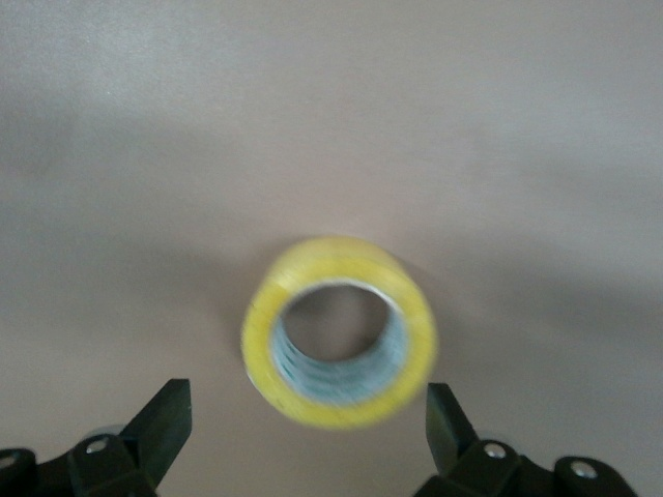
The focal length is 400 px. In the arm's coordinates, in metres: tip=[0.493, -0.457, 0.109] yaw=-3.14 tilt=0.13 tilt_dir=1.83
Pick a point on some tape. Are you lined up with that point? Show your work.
Tape: pixel (341, 330)
Going straight down, the gripper lands at: (313, 309)
Gap right in the picture ≈ 0.018 m
Gap up in the picture ≈ -0.016 m
Picture right, in the arm's axes = (cos(yaw), sin(yaw)) = (cos(-3.14), sin(-3.14)) = (-1.000, -0.002)
Picture up, in the arm's axes = (-sin(yaw), cos(yaw)) = (0.002, -1.000)
Move = gap right × picture right + gap up × picture up = 0.018 × (-1.000, -0.002) + (-0.016) × (0.002, -1.000) = (-0.018, 0.016) m
New position = tip + move = (0.493, -0.457) + (-0.018, 0.016) = (0.475, -0.441) m
Length of the move = √((-0.018)² + 0.016²) = 0.024 m
Lined up (within 0.02 m)? 0.024 ≥ 0.02, so no
